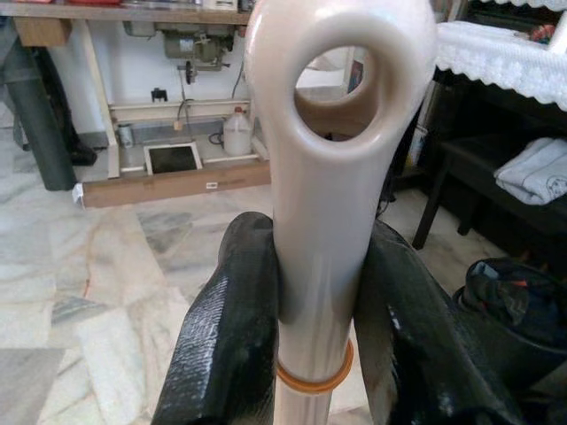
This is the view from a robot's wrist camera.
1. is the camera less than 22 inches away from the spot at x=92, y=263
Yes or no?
no
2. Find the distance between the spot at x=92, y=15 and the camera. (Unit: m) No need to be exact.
Approximately 1.18 metres.
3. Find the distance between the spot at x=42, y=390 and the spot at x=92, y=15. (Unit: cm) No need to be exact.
Somewhere around 113 centimetres.
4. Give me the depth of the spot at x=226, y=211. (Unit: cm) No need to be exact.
Around 148 centimetres.
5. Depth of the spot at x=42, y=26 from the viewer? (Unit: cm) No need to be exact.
Approximately 114 centimetres.
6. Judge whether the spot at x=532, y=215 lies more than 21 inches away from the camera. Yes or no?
yes
